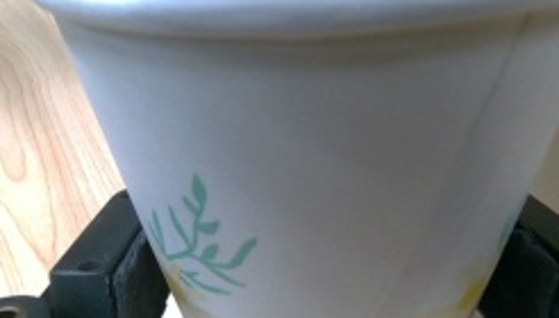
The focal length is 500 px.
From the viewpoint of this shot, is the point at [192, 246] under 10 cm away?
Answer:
Yes.
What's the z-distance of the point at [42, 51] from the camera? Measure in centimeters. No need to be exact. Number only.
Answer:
27
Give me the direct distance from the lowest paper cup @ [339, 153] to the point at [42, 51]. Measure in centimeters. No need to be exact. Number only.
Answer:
26
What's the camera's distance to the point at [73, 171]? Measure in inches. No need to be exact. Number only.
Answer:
8
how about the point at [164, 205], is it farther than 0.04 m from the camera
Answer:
Yes.
